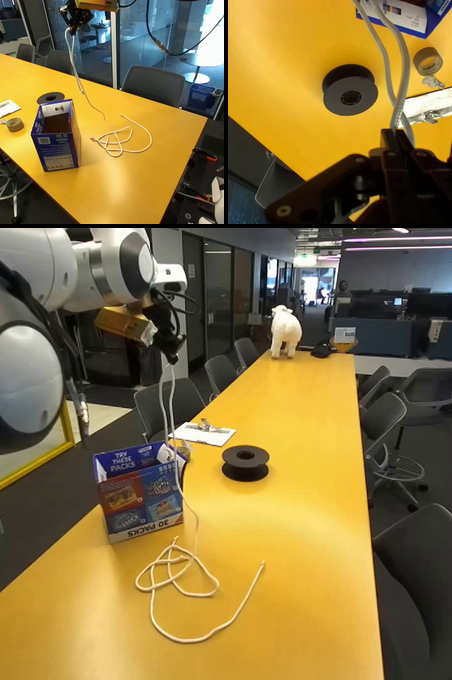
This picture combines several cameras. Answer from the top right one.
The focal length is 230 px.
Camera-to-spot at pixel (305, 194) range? 9.5 centimeters
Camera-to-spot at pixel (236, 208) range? 324.8 centimeters
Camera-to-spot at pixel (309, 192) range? 9.6 centimeters
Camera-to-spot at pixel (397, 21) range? 45.5 centimeters
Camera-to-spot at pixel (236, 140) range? 261.6 centimeters
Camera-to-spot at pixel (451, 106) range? 102.5 centimeters
